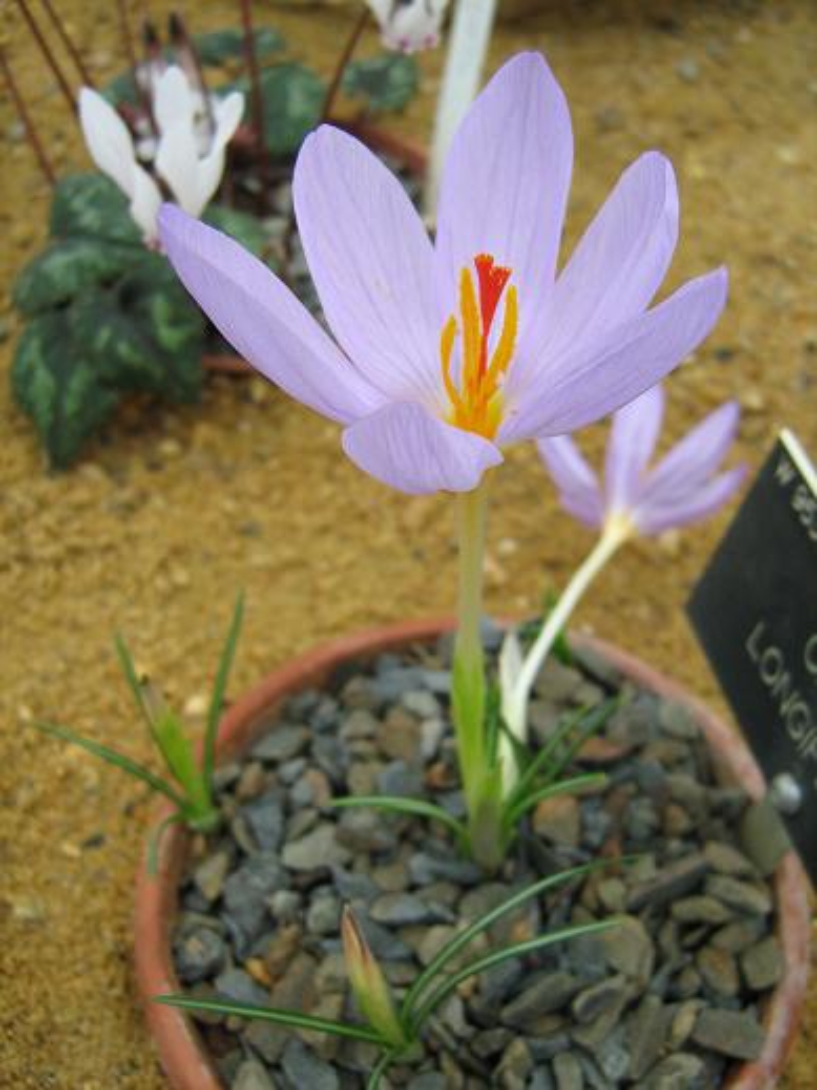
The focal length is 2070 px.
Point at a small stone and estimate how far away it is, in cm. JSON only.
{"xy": [540, 998], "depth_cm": 40.9}
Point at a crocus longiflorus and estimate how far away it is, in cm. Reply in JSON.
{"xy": [463, 324], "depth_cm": 34.7}
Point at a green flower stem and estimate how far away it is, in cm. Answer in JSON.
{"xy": [473, 687], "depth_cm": 39.0}
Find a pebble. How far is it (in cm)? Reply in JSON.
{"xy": [729, 1034], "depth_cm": 40.7}
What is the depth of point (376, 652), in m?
0.481
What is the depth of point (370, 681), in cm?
47.6
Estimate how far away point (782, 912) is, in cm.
43.2
